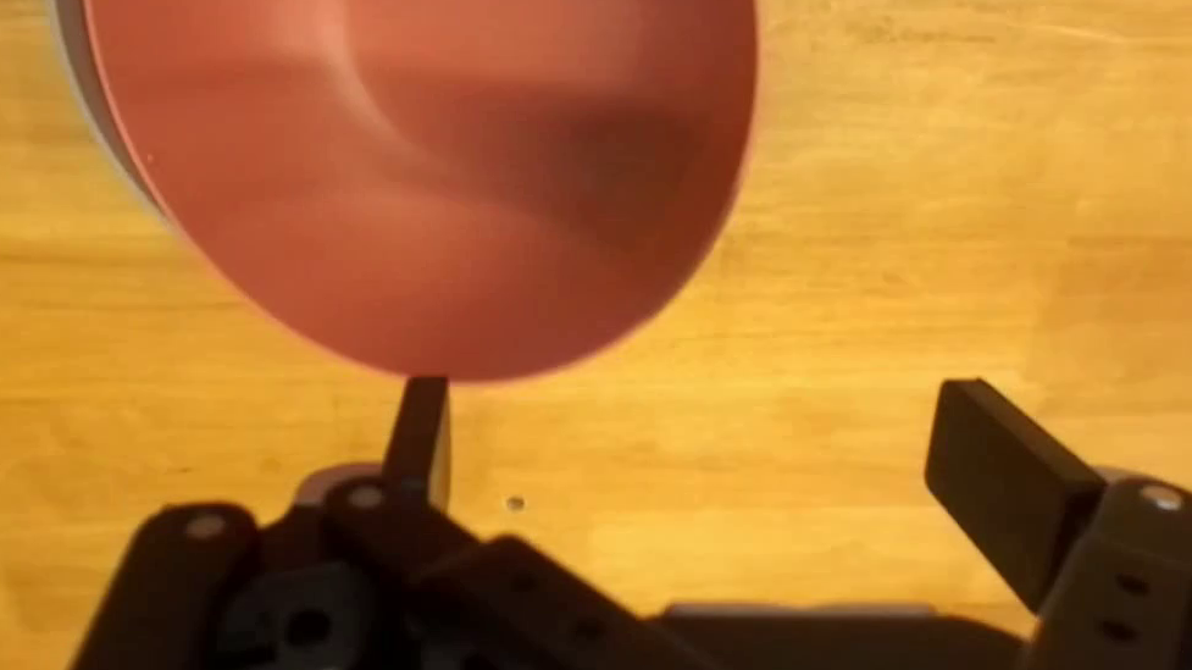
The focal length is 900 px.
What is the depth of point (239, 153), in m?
0.270
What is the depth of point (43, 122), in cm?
30.9
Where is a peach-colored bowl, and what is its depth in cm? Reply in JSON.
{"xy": [423, 62], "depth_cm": 29.6}
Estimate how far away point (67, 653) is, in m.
0.465
